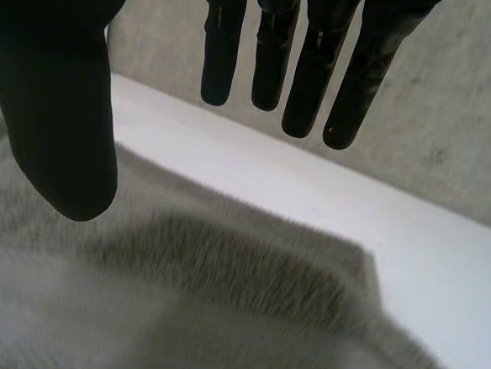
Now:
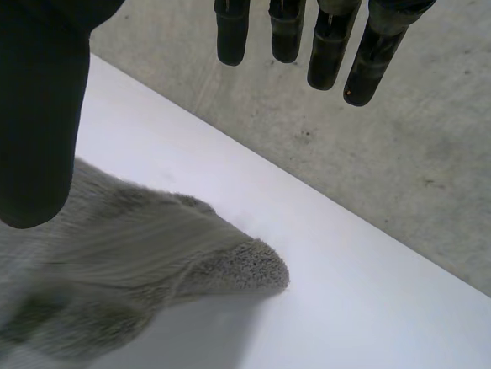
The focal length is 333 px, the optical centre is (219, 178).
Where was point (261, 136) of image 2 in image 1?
[382, 163]
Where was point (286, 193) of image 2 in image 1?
[431, 220]
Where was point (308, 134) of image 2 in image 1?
[440, 153]
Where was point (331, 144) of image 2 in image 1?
[472, 161]
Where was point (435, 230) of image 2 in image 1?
out of view
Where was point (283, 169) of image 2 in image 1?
[414, 195]
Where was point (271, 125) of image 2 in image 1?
[392, 149]
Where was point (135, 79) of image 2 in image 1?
[237, 123]
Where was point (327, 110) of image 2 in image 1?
[461, 124]
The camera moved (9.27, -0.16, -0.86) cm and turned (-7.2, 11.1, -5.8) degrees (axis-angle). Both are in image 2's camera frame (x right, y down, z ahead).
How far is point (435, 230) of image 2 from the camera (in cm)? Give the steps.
In image 1: out of view, so can't triangulate
Estimated depth ≈ 52.8 cm
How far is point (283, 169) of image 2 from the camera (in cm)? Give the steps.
In image 1: (414, 195)
Lens distortion: small
Without the rotation = (414, 195) rotated by (7.2, -11.1, 5.8) degrees = (335, 168)
Parallax in x = 335 - 283 = 52 px
Pixels from centre = 335 - 219 = 116 px
Depth = (focal length × move right - pixels from centre × move ahead) / parallax = (333 × 9.27 - 116 × (-0.86)) / 52 = (3086.91 - (-99.76)) / 52 = 3186.67 / 52 = 61.3 cm
